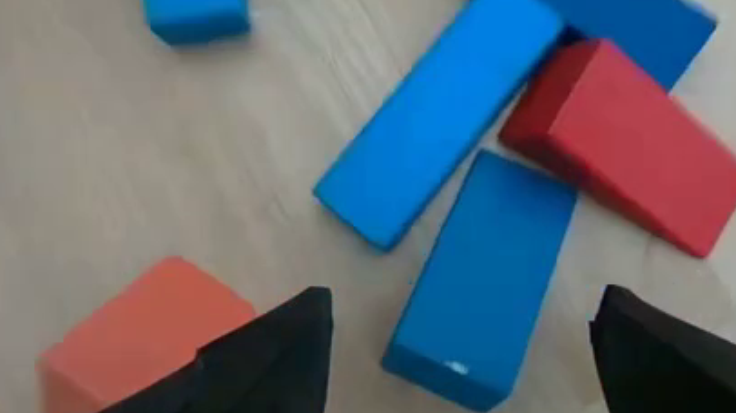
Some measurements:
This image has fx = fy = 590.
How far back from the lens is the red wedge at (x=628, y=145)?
139 mm
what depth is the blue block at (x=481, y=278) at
140 mm
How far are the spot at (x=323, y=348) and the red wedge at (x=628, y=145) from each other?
91 mm
